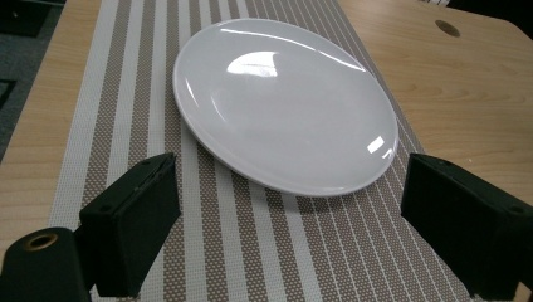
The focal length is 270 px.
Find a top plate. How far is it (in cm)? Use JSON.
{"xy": [285, 110], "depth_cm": 24.5}
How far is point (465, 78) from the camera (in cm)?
38.5
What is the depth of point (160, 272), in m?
0.149
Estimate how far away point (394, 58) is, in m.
0.358
